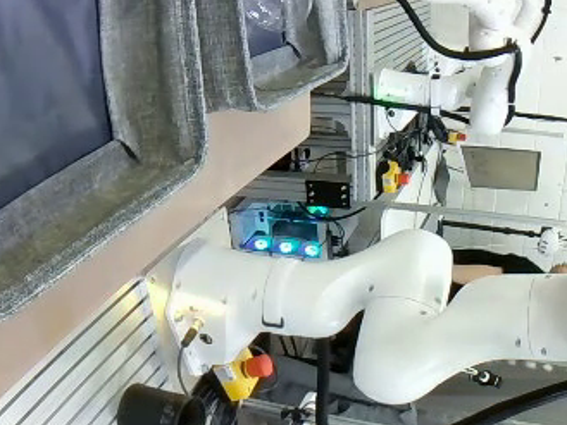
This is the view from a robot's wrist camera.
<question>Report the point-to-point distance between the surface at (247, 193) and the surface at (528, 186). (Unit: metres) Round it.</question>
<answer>approx. 1.3 m</answer>
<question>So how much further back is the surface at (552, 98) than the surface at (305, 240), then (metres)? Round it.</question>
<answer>approx. 0.4 m</answer>
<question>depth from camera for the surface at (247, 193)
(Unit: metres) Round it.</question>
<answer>approx. 2.2 m</answer>
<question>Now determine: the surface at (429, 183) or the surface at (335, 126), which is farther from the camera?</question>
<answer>the surface at (429, 183)</answer>
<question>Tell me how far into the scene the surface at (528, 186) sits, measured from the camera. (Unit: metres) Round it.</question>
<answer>approx. 2.7 m</answer>
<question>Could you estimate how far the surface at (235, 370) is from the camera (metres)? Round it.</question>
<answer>approx. 1.0 m</answer>
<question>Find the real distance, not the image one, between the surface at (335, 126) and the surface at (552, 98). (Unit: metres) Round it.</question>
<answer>approx. 1.8 m</answer>
